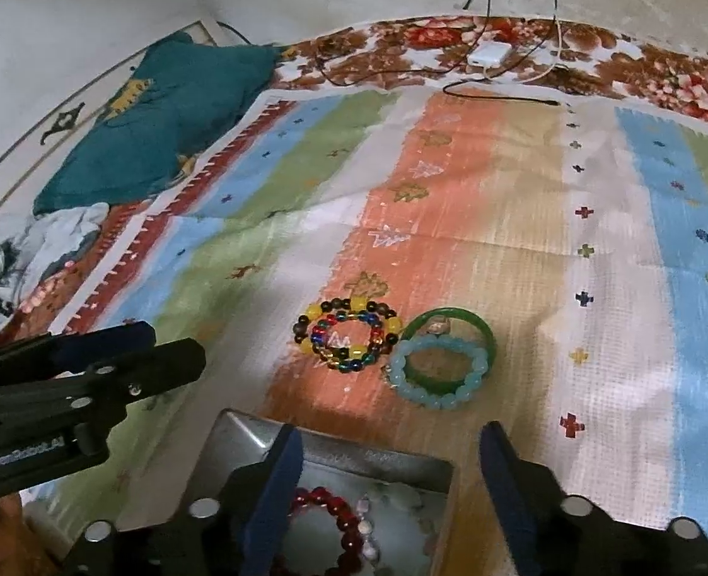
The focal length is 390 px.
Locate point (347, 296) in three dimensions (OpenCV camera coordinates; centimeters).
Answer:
(-0.6, 0.7, 34.8)

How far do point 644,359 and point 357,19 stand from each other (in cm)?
107.9

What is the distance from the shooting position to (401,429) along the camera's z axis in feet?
0.822

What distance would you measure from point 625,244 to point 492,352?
0.185m

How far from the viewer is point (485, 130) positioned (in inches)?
19.56

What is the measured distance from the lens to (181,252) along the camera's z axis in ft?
1.526

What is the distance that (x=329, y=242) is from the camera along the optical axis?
1.320 ft

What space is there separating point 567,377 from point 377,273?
189mm

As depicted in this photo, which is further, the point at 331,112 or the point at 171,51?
the point at 171,51

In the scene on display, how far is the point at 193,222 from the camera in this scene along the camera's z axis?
1.649ft

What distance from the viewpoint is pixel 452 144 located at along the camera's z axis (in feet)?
1.595

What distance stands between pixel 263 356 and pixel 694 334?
369mm

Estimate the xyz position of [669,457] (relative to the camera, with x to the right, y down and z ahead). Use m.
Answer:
(0.210, 0.107, 0.176)

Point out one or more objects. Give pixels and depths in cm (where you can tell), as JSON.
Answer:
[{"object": "open square metal tin", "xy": [436, 558], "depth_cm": 13.8}, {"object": "dark red bead bracelet", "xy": [328, 549]}, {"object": "yellow-and-dark bead bracelet", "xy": [348, 337]}, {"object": "light blue bead bracelet", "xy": [439, 376]}, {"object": "pale bead bracelet", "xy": [400, 549]}, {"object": "striped woven cloth", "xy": [683, 229], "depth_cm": 29.7}]

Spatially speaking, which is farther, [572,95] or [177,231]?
[572,95]

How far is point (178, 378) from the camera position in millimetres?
145

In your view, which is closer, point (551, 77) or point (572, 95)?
point (572, 95)

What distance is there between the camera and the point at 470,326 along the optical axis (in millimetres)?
293
